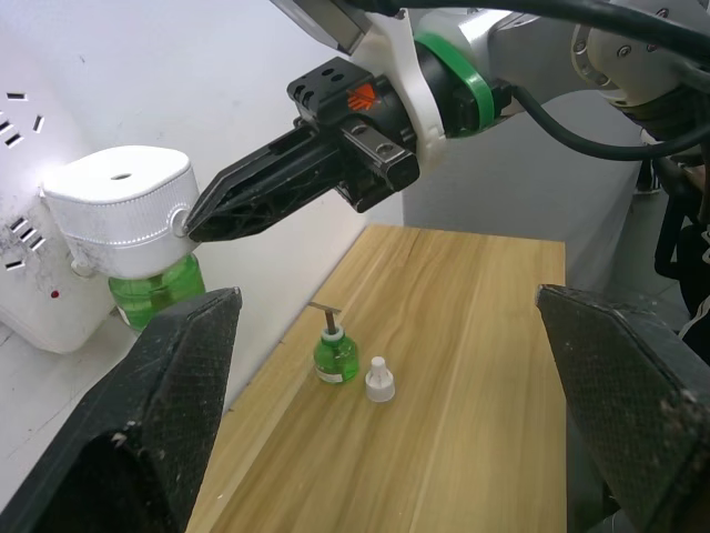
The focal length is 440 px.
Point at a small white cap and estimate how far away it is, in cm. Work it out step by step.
Location: (378, 381)
Endpoints: (365, 379), (394, 379)
Apparent span = 394 - 365 = 29 px
Actual span ≈ 2.6 cm
Distance from the camera = focal length * actual span / apparent span = 440 * 2.6 / 29 = 39.4 cm
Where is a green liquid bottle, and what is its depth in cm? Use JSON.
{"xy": [155, 290], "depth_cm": 19.3}
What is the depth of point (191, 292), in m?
0.206
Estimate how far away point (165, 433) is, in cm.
6.4
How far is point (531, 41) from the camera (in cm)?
18.8
